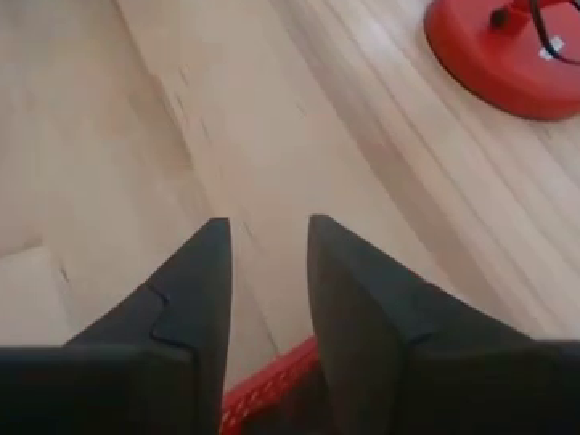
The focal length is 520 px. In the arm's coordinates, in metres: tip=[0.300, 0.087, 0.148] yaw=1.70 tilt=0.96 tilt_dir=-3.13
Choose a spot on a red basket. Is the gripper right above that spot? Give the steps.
Red basket: pixel (265, 387)
Spot straight below the gripper: (189, 379)
Error right in the picture ≈ 0.025 m
Error up in the picture ≈ -0.010 m
Picture right, in the arm's axes = (cos(yaw), sin(yaw)) = (cos(1.70), sin(1.70)) = (-0.129, 0.992)
Picture up, in the arm's axes = (-sin(yaw), cos(yaw)) = (-0.992, -0.129)
Move = error right × picture right + error up × picture up = 0.025 × (-0.129, 0.992) + (-0.010) × (-0.992, -0.129) = (0.007, 0.026) m
Target = tip + move = (0.300, 0.087) + (0.007, 0.026) = (0.307, 0.113) m
Distance to move = √(0.007² + 0.026²) = 0.027 m
Lined up (within 0.02 m)? 0.027 ≥ 0.02, so no
